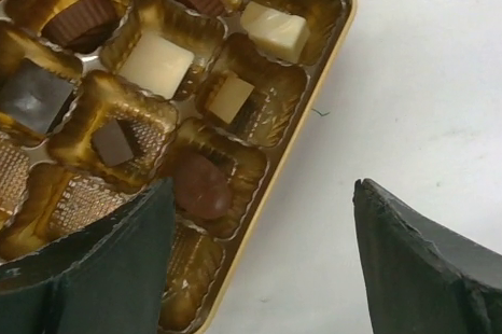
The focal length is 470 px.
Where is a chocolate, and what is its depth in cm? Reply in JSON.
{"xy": [33, 95], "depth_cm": 20.7}
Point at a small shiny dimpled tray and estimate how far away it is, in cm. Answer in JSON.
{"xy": [46, 36], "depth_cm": 21.1}
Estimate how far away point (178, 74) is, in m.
0.223
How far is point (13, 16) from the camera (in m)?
0.191
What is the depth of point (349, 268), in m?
0.254
